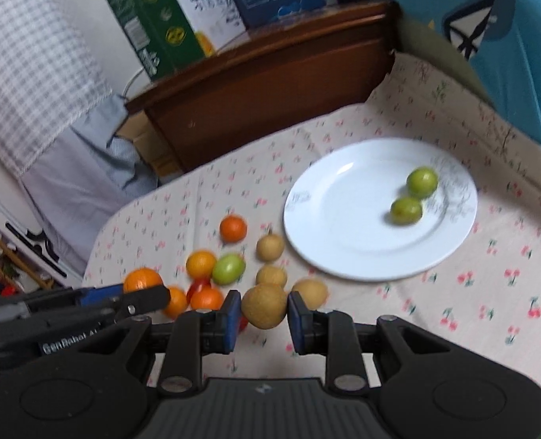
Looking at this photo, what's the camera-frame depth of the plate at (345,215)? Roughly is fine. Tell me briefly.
Its depth is about 301 millimetres.

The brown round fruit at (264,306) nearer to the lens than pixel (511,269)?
yes

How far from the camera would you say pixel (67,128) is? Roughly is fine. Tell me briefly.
560 millimetres, roughly.

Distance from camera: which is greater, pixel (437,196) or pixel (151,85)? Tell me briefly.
Pixel (151,85) is the more distant one.

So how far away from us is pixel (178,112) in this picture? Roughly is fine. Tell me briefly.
The depth is 489 millimetres.

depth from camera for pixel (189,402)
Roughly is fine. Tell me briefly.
Maybe 49 millimetres.

